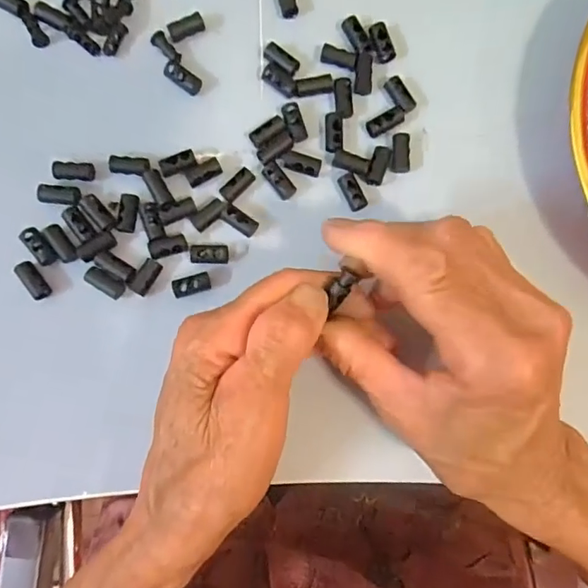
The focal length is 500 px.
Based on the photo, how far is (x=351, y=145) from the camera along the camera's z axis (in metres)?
0.256

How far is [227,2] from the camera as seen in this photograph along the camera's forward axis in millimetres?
265

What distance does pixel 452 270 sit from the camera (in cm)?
17.0

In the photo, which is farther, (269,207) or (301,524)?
(301,524)

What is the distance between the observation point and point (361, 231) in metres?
0.182

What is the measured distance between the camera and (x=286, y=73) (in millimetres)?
256

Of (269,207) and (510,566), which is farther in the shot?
(510,566)

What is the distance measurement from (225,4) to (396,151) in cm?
11.7

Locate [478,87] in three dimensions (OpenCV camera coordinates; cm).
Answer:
(9.5, -10.6, 26.0)

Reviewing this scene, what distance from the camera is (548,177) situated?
252 millimetres

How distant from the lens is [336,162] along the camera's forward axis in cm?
24.9

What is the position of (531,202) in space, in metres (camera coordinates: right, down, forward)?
(0.120, -0.046, 0.253)

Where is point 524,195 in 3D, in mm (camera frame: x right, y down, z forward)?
(116, -50, 253)

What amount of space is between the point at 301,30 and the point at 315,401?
0.190 metres

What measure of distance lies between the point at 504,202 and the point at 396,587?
0.258m

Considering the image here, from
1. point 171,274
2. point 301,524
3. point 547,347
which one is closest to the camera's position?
point 547,347

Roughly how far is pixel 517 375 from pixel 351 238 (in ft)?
0.237

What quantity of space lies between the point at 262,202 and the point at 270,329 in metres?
0.096

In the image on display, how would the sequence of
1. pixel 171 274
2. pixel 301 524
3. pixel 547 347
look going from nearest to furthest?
pixel 547 347
pixel 171 274
pixel 301 524

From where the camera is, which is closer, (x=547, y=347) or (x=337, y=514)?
(x=547, y=347)

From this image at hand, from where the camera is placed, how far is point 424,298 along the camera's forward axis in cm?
16.8

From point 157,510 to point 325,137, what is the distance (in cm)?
18.6

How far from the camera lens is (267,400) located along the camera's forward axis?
0.563 feet
